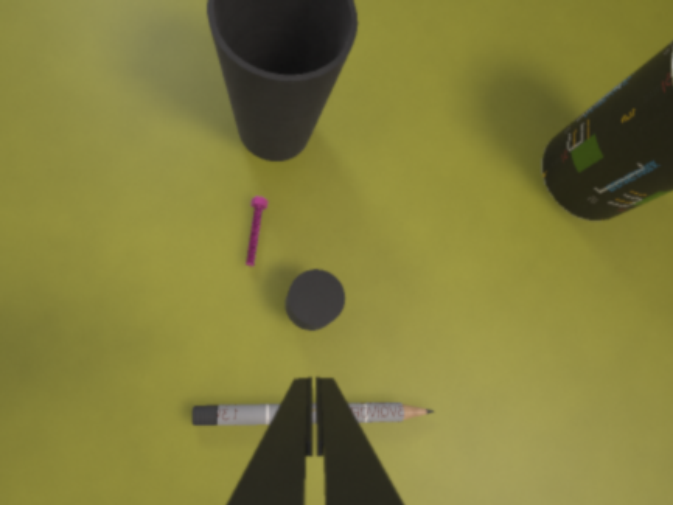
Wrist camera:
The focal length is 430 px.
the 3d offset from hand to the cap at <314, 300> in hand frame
0.0 in right, 0.1 in up, 3.8 in forward
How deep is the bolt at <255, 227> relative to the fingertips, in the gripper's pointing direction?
5.2 in
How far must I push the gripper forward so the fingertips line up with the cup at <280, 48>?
5.9 in
